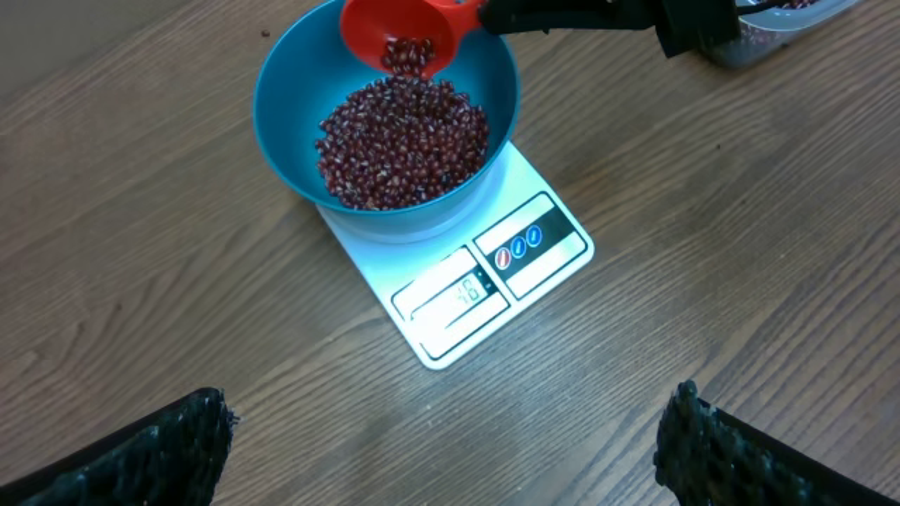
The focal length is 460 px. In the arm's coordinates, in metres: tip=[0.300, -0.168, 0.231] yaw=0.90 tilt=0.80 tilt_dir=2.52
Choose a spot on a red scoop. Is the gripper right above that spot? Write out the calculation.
Red scoop: pixel (376, 20)
Where the gripper would land: (465, 415)
Gap right in the image ≈ -0.056 m
Gap up in the image ≈ 0.239 m
Image right, in the arm's axes = (cos(yaw), sin(yaw)) = (cos(0.90), sin(0.90)) = (0.622, 0.783)
Image up, in the arm's axes = (-sin(yaw), cos(yaw)) = (-0.783, 0.622)
Move = gap right × image right + gap up × image up = -0.056 × (0.622, 0.783) + 0.239 × (-0.783, 0.622) = (-0.222, 0.105) m
Target = tip + move = (0.300, -0.168) + (-0.222, 0.105) = (0.078, -0.063) m
Length of the move = √((-0.222)² + 0.105²) = 0.246 m
Lined up (within 0.02 m)? 0.246 ≥ 0.02, so no
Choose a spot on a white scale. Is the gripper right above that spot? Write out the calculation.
White scale: pixel (457, 273)
Where the gripper would land: (465, 415)
Gap right in the image ≈ -0.006 m
Gap up in the image ≈ 0.097 m
Image right, in the arm's axes = (cos(yaw), sin(yaw)) = (cos(0.90), sin(0.90)) = (0.622, 0.783)
Image up, in the arm's axes = (-sin(yaw), cos(yaw)) = (-0.783, 0.622)
Move = gap right × image right + gap up × image up = -0.006 × (0.622, 0.783) + 0.097 × (-0.783, 0.622) = (-0.080, 0.056) m
Target = tip + move = (0.300, -0.168) + (-0.080, 0.056) = (0.220, -0.112) m
Length of the move = √((-0.080)² + 0.056²) = 0.098 m
Lined up (within 0.02 m)? 0.098 ≥ 0.02, so no
